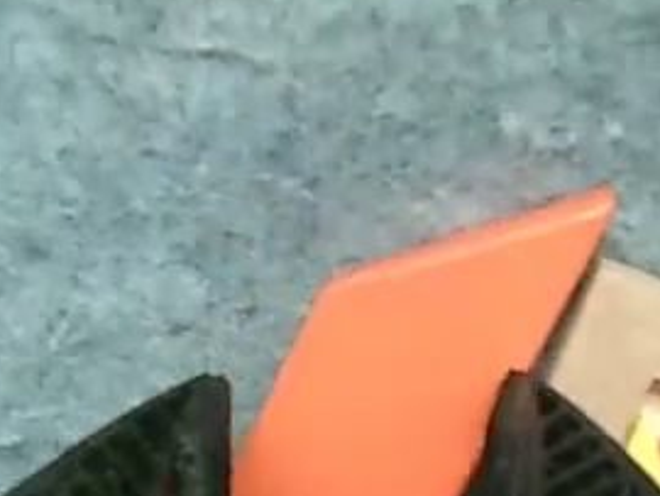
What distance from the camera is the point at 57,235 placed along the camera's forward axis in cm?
13.8

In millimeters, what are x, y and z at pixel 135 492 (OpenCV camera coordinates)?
(-18, 23, 105)

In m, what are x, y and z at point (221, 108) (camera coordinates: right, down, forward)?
(-0.013, -0.017, 0.132)

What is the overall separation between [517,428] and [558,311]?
0.71 inches

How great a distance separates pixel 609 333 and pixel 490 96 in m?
0.030

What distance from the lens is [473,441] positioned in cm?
13.1

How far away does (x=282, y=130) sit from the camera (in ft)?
0.432

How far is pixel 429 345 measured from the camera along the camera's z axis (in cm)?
13.0

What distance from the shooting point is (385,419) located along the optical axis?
132mm

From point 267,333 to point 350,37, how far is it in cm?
3.8

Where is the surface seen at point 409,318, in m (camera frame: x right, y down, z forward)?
(0.009, 0.008, 0.129)

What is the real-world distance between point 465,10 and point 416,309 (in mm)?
35

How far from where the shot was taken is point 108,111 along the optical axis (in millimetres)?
134

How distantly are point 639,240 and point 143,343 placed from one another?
62 millimetres

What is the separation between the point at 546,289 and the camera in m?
0.127

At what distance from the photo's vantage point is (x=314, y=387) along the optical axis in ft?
0.434

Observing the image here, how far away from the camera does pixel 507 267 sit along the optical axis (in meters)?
0.127
